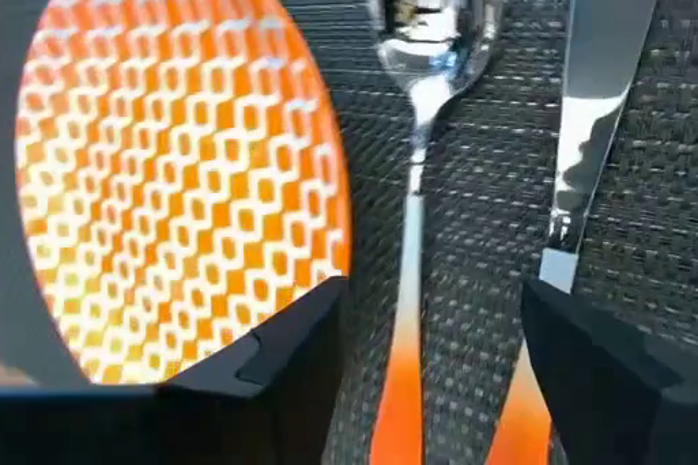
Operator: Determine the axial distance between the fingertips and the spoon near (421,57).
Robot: Around 3.6 cm
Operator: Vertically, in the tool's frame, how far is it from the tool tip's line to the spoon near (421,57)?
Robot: Up 5.6 cm
